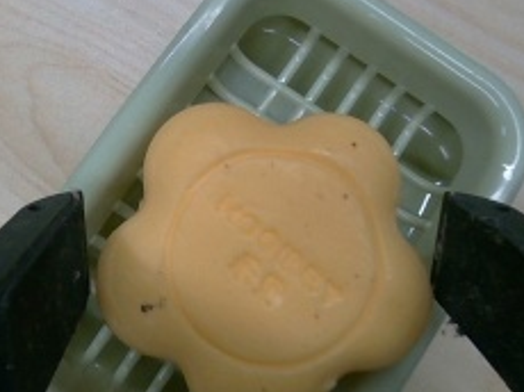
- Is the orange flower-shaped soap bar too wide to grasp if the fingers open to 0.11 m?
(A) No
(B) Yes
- A
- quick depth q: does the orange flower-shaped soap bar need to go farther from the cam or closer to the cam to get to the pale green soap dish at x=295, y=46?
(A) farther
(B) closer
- A
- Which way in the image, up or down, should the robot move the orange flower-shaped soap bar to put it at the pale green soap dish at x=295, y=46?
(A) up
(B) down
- A
